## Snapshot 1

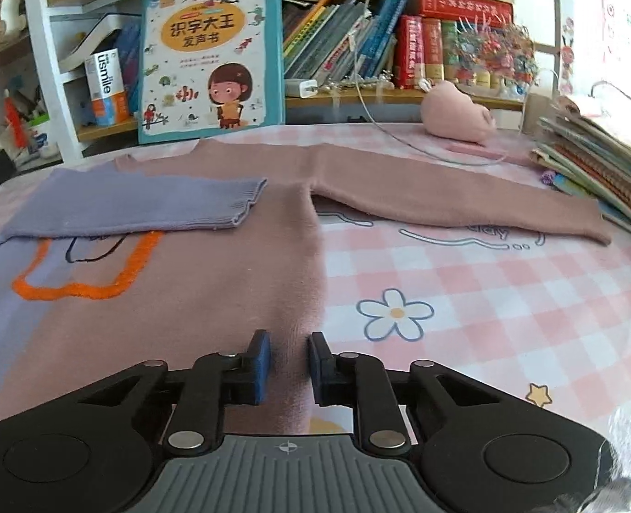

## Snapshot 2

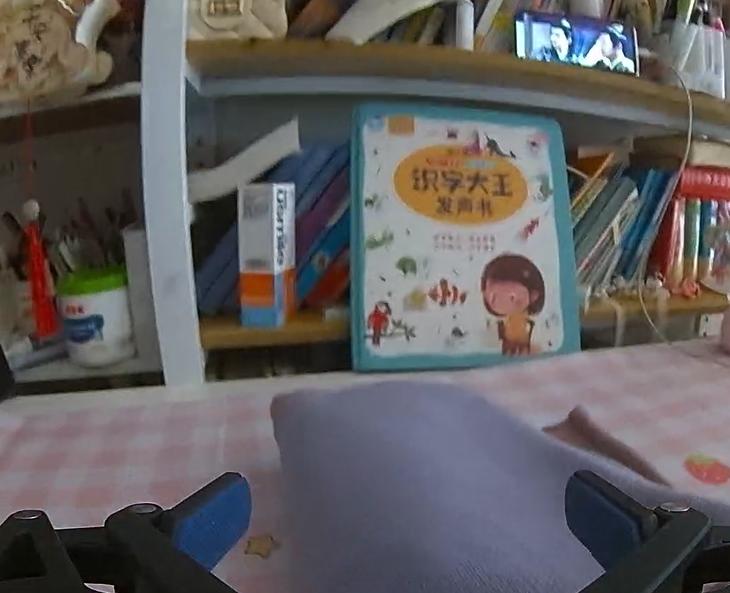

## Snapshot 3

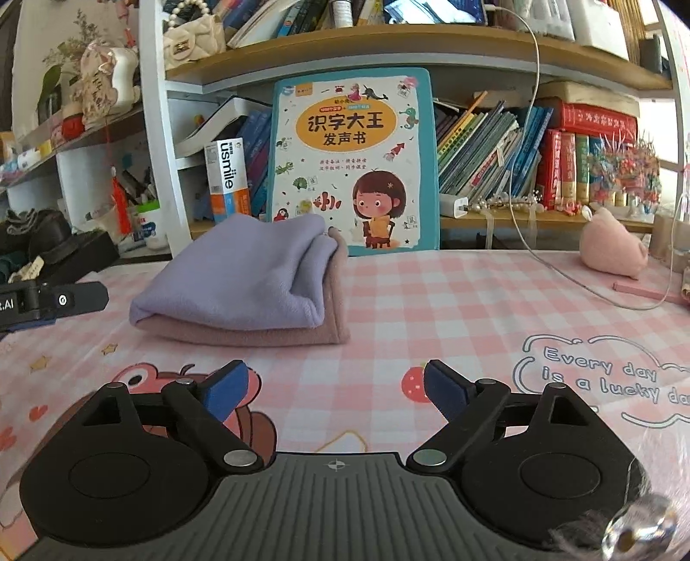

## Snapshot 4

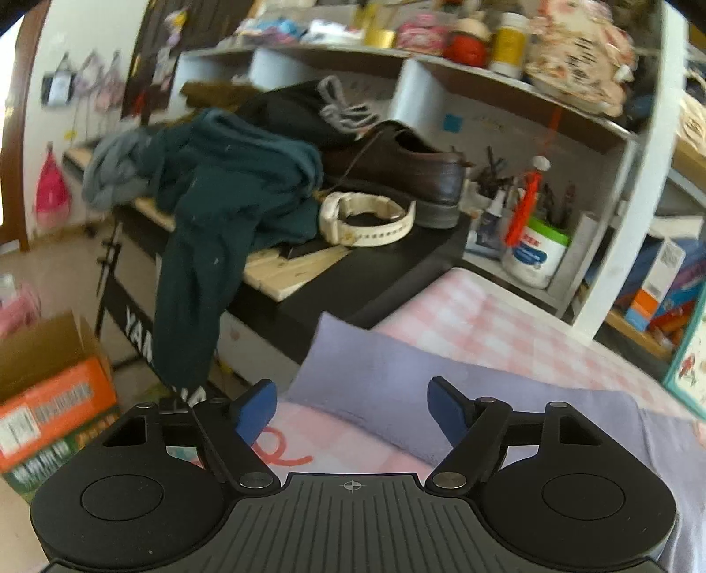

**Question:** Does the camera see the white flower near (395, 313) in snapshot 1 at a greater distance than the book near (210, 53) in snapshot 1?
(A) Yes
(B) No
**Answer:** (B) No

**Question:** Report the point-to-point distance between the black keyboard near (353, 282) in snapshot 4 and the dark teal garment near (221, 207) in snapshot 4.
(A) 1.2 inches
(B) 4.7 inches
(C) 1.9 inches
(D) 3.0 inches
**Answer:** (B) 4.7 inches

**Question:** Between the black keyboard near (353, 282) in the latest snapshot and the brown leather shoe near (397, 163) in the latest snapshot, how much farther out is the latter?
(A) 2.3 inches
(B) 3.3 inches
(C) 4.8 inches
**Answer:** (B) 3.3 inches

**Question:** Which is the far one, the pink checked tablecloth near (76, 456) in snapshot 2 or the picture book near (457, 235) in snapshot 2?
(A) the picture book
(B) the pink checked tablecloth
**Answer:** (A) the picture book

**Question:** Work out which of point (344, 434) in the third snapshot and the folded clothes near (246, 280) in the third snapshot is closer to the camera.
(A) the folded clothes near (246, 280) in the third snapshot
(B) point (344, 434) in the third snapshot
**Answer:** (B) point (344, 434) in the third snapshot

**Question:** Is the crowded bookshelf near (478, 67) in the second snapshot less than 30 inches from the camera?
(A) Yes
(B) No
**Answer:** (A) Yes

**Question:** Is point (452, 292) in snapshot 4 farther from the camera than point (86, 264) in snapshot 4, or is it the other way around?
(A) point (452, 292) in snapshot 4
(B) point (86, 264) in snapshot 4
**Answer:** (B) point (86, 264) in snapshot 4

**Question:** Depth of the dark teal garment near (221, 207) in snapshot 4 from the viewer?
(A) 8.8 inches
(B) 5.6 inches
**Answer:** (A) 8.8 inches

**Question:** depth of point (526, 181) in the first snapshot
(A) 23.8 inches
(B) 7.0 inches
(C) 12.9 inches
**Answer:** (C) 12.9 inches

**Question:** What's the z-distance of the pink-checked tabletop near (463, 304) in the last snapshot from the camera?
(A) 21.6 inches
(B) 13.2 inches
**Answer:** (B) 13.2 inches

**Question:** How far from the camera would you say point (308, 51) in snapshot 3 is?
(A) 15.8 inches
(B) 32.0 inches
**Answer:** (A) 15.8 inches

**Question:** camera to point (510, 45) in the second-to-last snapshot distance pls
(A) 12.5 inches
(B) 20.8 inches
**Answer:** (A) 12.5 inches

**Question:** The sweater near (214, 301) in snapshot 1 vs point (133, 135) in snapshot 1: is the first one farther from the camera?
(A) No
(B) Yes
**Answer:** (A) No

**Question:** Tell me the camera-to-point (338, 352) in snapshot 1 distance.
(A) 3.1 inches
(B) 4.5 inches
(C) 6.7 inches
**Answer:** (C) 6.7 inches

